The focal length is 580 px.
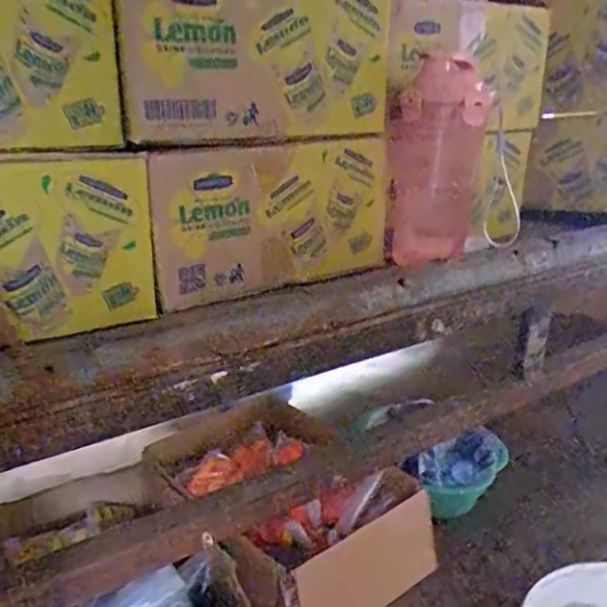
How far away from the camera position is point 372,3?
1.645 feet

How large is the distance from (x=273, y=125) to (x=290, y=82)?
3.9 centimetres

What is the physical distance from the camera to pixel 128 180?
438 millimetres

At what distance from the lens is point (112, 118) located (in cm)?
50.1

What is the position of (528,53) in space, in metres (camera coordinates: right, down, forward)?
(0.249, -0.277, 0.638)

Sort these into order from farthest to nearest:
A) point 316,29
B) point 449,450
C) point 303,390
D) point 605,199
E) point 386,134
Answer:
point 303,390 > point 449,450 > point 605,199 > point 386,134 > point 316,29

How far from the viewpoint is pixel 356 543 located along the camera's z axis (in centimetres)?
69.8

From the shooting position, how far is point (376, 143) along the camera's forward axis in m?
0.546

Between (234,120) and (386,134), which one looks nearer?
(234,120)

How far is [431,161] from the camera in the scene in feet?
1.844

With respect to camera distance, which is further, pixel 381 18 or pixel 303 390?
pixel 303 390

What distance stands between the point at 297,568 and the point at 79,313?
392mm

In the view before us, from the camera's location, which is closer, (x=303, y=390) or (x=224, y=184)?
(x=224, y=184)

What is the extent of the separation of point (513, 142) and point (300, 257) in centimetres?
31.8

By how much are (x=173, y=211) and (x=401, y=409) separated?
0.507 metres

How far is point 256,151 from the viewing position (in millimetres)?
485

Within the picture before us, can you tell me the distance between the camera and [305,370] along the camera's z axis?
1.500 feet

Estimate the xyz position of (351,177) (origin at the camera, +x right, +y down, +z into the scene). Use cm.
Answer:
(4.5, -11.8, 54.1)

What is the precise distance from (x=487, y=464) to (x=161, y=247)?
0.666 meters

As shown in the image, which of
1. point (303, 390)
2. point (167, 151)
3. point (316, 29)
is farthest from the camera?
point (303, 390)

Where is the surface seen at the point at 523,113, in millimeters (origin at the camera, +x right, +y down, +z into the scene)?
(255, -221, 668)

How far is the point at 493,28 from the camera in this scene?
1.995 ft

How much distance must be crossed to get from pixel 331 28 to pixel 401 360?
45.33 inches
